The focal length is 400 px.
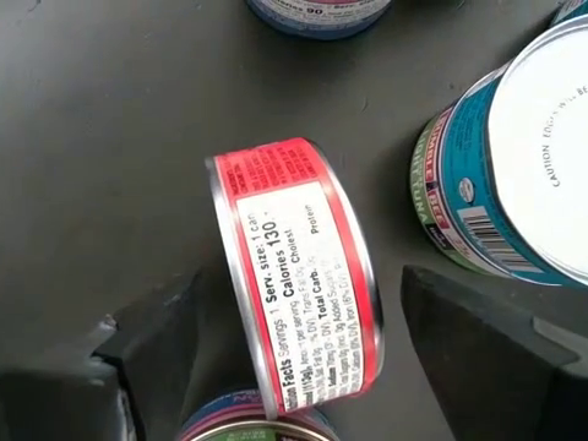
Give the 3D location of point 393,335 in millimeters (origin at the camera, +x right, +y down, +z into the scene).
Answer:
(44, 51, 182)

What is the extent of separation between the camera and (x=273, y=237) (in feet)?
0.314

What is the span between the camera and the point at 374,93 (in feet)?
0.630

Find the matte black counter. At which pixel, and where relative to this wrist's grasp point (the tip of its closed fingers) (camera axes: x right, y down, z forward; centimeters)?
[28,146], offset (-12.1, -5.3, 6.1)

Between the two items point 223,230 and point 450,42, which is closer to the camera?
point 223,230

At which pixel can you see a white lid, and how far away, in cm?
[542,159], 12.6 cm

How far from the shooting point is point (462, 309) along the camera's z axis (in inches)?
3.15

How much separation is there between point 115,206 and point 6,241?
51 mm

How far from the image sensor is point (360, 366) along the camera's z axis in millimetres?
100

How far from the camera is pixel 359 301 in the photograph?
0.319ft

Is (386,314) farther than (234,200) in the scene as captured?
Yes

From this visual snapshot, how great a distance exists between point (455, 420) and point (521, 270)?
7.6 cm

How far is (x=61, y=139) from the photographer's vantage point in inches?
6.82

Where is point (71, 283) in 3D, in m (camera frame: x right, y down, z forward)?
(-0.099, 0.028, 0.168)

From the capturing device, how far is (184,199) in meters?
0.177

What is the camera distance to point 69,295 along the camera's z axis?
167 mm

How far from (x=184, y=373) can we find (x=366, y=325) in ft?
0.147

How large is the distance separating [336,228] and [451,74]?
137mm

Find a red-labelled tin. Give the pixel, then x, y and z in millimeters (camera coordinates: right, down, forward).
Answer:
[295,282], at (0, 15, 94)

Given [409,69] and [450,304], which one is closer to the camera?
[450,304]
